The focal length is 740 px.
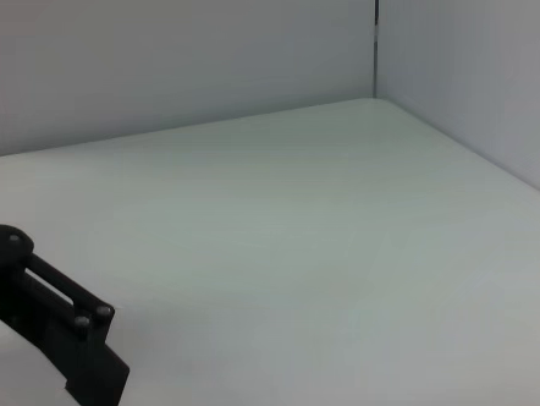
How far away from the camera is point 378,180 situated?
1.970ft

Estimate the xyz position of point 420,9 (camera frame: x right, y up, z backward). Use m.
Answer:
(0.135, 0.173, -0.666)

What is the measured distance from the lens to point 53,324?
239mm

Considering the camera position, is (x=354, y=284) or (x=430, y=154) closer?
(x=354, y=284)

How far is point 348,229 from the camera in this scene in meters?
0.528

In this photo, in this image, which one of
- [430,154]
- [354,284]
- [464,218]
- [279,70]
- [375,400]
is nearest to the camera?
[375,400]

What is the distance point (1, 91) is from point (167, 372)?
1.270 feet

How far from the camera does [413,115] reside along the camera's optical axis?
723mm

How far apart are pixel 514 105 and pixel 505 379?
0.854ft

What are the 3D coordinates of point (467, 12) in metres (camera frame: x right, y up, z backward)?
(0.159, 0.153, -0.600)

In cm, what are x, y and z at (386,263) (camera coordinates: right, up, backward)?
(7.7, -4.0, -48.4)

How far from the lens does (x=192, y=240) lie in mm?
525

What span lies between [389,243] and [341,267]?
1.79 inches

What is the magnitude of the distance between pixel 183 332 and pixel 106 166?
265mm

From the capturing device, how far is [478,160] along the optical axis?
624 millimetres

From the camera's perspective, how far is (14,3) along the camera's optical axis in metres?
0.646

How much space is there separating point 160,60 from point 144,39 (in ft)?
0.080

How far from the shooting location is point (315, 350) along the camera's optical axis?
405mm

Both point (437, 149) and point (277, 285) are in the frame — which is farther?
point (437, 149)

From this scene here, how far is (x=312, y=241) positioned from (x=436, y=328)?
0.407 ft

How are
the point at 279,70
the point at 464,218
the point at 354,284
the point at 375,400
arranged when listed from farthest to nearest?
the point at 279,70 > the point at 464,218 > the point at 354,284 > the point at 375,400

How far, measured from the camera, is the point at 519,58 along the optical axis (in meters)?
0.550

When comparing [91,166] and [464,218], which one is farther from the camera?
[91,166]
